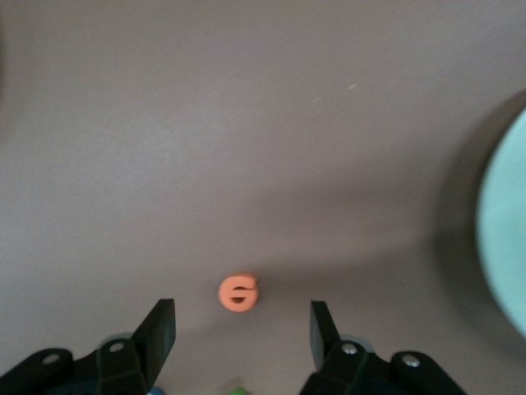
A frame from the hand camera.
Compute the distance along the gripper's forward axis from the finger tips to the round mint-green plate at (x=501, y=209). [centimeters] Tell me briefly.
=> Still 3.4 cm.
In the wrist view, how should the gripper be shifted to sit in line with the round mint-green plate, in centimeters? Use a full sentence.
=> Move 15.7 cm right and 4.9 cm up to align with the round mint-green plate.
